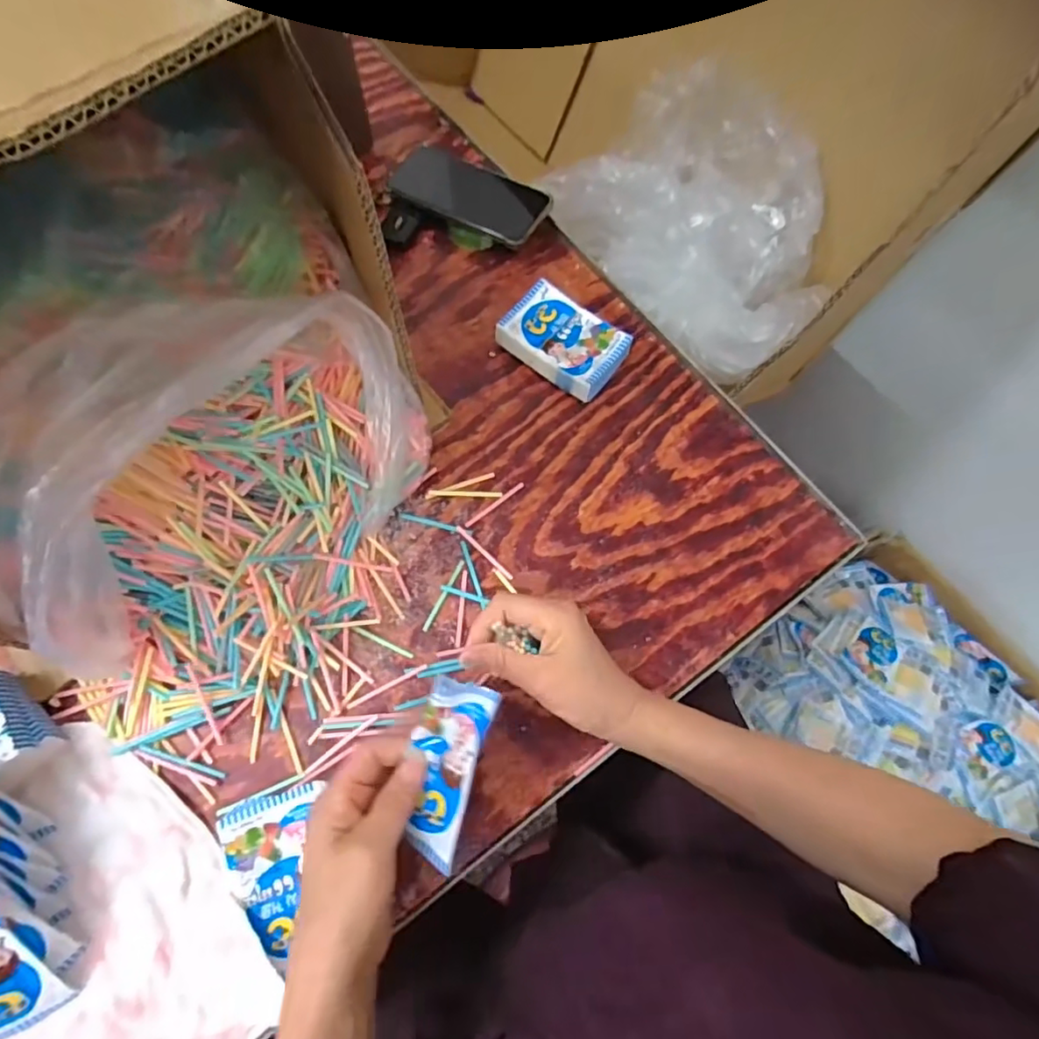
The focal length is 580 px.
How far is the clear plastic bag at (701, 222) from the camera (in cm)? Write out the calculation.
Endpoints: (635, 101), (825, 302)
True size: about 28.3 cm
Size in the image = sqrt((825 - 635)^2 + (302 - 101)^2) = 277 px
Depth = focal length * true size / size in the image = 580 * 28.3 / 277 = 59.3 cm
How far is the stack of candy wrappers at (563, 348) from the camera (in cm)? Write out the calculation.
Endpoints: (512, 307), (614, 375)
True size: about 11.3 cm
Size in the image = sqrt((614 - 512)^2 + (375 - 307)^2) = 123 px
Depth = focal length * true size / size in the image = 580 * 11.3 / 123 = 53.3 cm
